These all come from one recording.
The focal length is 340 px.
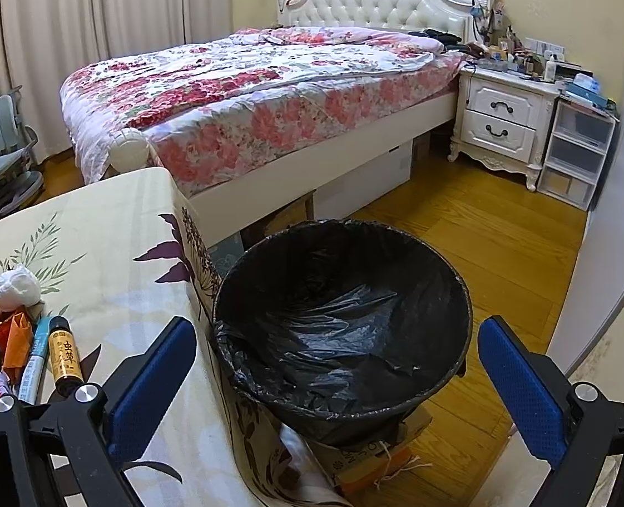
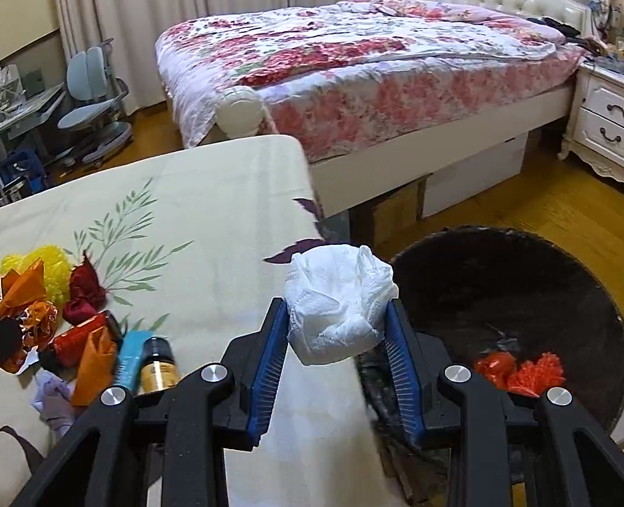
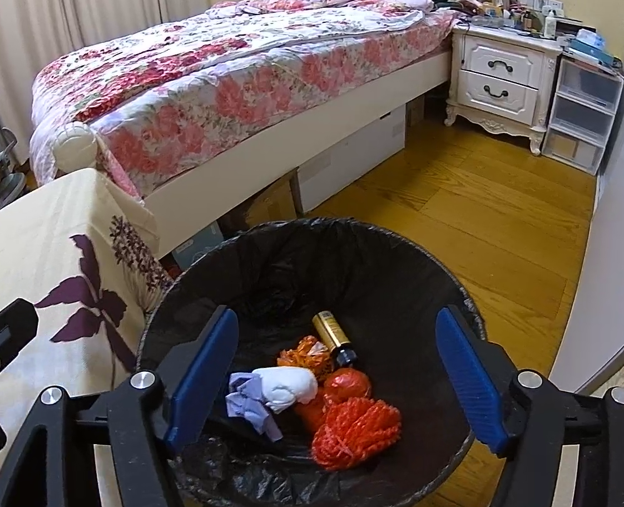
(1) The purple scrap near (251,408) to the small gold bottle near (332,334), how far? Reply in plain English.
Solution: Around 0.117 meters, point to point.
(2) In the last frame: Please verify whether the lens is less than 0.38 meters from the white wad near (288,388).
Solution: yes
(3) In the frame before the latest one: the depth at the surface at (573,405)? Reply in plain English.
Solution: It's 0.058 meters away.
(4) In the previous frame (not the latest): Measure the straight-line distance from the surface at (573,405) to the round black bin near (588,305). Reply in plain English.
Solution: Roughly 0.313 meters.
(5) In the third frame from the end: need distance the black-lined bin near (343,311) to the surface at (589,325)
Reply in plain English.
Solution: approx 0.475 meters
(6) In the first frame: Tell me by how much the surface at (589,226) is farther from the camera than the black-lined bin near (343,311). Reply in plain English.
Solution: The surface at (589,226) is farther by 0.804 meters.
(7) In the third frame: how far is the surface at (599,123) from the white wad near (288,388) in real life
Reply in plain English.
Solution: Just about 1.689 meters.
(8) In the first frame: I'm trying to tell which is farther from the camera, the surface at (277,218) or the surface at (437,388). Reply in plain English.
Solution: The surface at (277,218) is more distant.
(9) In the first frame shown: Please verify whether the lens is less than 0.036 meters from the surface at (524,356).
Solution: no
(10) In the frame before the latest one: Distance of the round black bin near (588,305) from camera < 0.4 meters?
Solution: yes
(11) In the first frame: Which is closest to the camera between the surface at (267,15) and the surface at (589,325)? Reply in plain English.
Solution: Closer: the surface at (589,325)
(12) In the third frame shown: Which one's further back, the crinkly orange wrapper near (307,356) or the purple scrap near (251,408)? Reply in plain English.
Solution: My answer is the crinkly orange wrapper.
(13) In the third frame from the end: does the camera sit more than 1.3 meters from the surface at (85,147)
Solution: no
